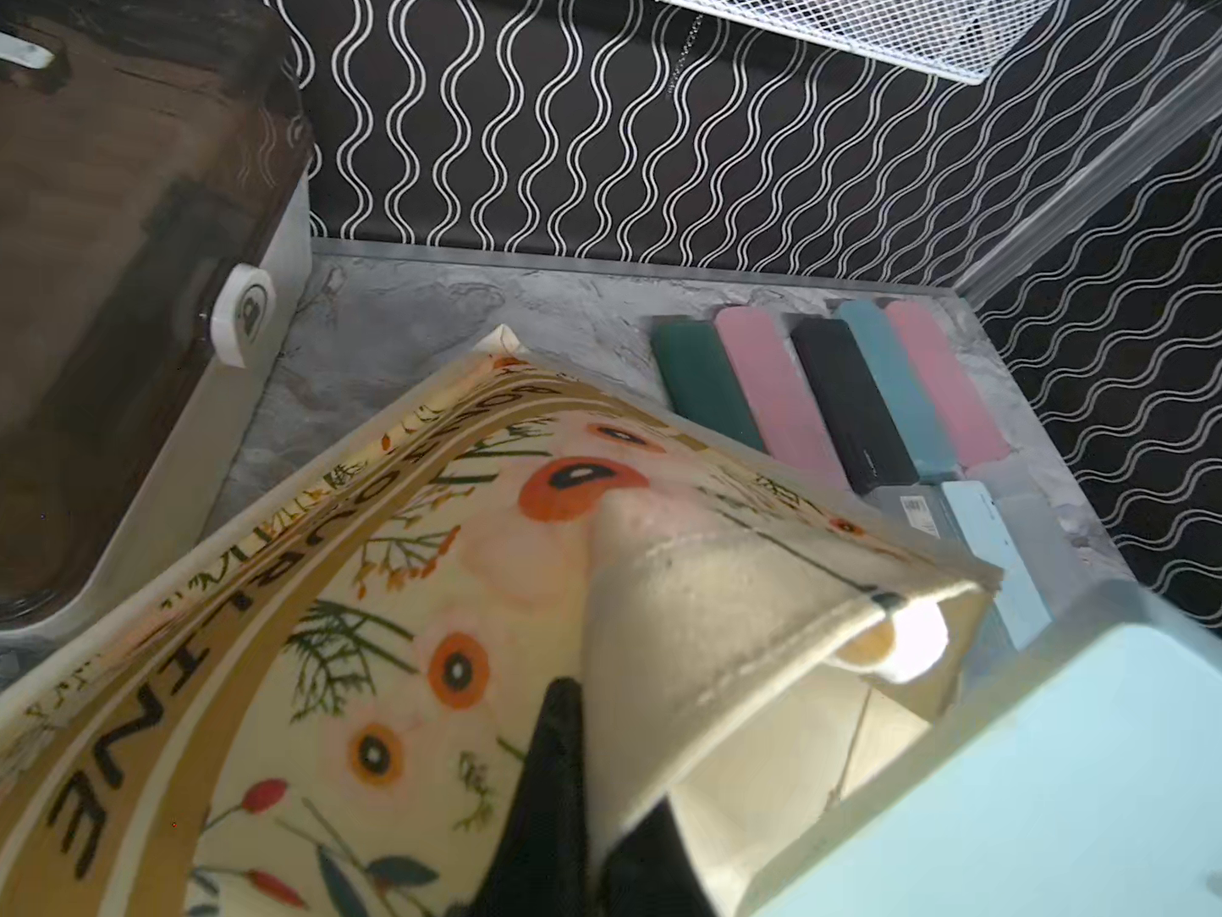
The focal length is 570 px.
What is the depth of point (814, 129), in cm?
58.2
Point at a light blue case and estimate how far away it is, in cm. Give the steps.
Pixel: (911, 409)
Opposite edges: (854, 300), (947, 479)
Size in pixels = sqrt((947 - 854)^2 + (479 - 300)^2) = 202 px
True size ≈ 22.9 cm
Depth = focal length * true size / size in pixels = 570 * 22.9 / 202 = 64.6 cm
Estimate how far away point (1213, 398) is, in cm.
62.0
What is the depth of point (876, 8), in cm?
34.6
